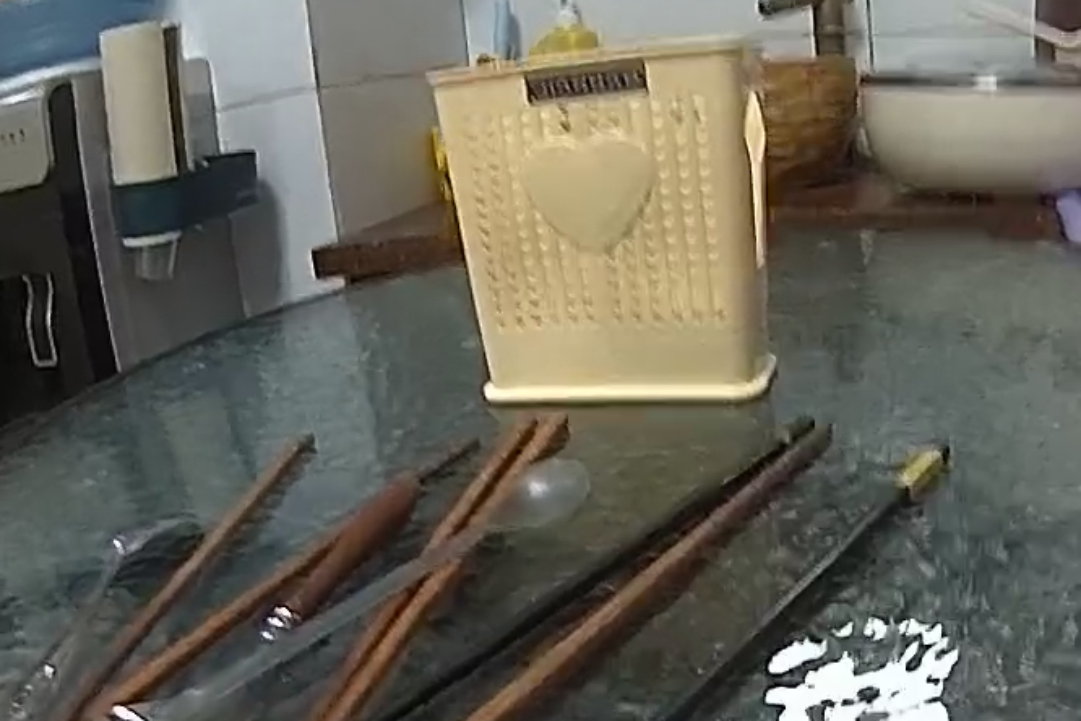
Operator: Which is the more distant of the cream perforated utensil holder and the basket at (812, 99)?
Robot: basket
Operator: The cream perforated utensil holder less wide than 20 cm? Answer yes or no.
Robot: Yes.
